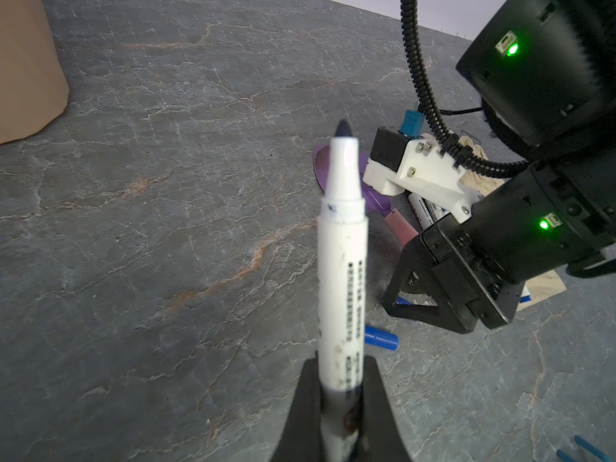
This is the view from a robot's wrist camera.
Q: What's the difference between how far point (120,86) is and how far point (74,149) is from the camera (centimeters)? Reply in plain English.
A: My estimate is 3.7 centimeters.
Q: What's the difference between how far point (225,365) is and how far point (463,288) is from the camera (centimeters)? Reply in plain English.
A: My estimate is 5.1 centimeters.
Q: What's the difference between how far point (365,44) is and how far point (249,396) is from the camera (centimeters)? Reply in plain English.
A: My estimate is 23.9 centimeters.
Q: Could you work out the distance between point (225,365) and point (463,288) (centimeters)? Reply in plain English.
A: My estimate is 16.9 centimeters.
